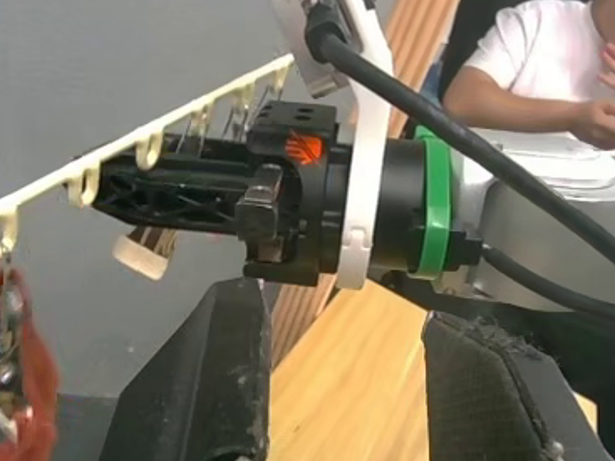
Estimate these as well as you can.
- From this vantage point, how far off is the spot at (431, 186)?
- 23.2 centimetres.
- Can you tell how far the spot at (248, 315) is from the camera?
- 8.3 centimetres.
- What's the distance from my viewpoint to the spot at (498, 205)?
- 24.1 centimetres.
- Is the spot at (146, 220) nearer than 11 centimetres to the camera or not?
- No.
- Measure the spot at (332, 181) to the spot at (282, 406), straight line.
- 35.4 centimetres.
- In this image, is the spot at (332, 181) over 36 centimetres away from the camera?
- No.
